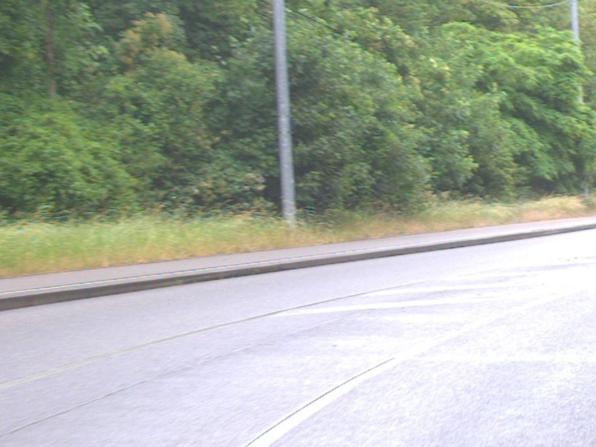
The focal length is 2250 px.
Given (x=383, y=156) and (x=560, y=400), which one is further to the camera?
(x=383, y=156)

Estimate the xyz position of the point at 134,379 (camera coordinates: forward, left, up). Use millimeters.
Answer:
(17331, 1255, -1190)

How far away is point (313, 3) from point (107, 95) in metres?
12.2

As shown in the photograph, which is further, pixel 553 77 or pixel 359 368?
pixel 553 77

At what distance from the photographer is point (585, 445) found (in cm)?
1353

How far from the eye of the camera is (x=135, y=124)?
153ft

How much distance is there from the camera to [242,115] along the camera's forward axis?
4987 cm

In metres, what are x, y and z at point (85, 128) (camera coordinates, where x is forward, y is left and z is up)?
(44.63, 4.20, 1.86)

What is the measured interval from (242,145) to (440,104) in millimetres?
18525

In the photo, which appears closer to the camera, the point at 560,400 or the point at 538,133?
the point at 560,400

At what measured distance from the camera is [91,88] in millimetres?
47635

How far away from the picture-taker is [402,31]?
64.2 metres

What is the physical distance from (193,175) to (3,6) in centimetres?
595

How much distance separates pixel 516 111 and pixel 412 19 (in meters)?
10.6

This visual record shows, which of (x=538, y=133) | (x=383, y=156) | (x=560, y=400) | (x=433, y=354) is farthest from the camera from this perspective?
(x=538, y=133)

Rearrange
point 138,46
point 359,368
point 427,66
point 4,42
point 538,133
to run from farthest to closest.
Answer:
point 538,133 > point 427,66 > point 138,46 > point 4,42 > point 359,368

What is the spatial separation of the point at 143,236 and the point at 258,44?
12220 millimetres

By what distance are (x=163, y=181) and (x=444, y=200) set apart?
19.3 metres

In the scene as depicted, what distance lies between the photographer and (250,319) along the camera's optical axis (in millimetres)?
24332

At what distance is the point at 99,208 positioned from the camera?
44155mm

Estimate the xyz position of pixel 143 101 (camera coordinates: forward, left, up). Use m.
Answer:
(47.60, 3.26, 2.57)

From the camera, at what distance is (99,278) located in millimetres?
32165

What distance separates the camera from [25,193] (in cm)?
4305
